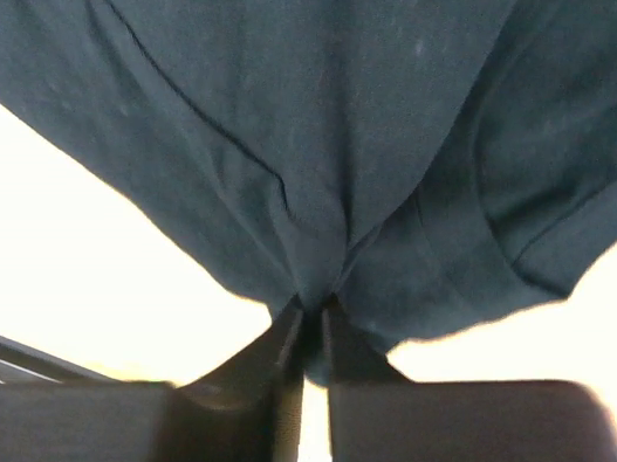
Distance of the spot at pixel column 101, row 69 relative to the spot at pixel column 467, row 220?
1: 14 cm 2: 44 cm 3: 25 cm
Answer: 1: 14 cm
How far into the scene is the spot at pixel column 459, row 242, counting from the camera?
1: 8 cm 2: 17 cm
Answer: 2: 17 cm
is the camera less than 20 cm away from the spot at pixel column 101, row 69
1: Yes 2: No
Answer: 1: Yes
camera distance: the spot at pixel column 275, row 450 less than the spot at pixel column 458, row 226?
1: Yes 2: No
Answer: 1: Yes
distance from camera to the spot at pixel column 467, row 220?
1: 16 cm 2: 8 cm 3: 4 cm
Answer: 1: 16 cm
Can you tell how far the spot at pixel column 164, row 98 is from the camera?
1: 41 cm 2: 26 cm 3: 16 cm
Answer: 3: 16 cm
